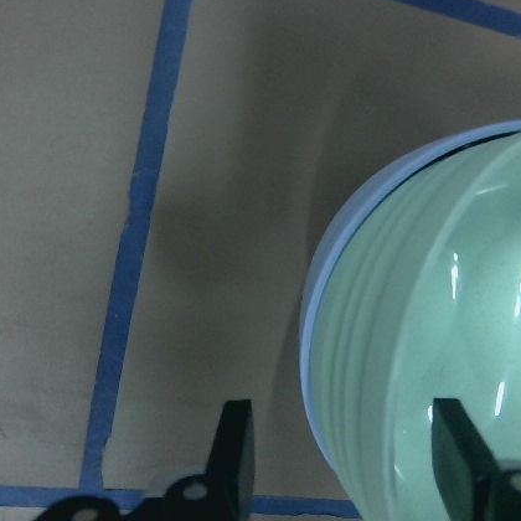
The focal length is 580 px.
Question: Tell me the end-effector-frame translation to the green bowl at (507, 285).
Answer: Right by 8 centimeters, up by 2 centimeters, forward by 9 centimeters

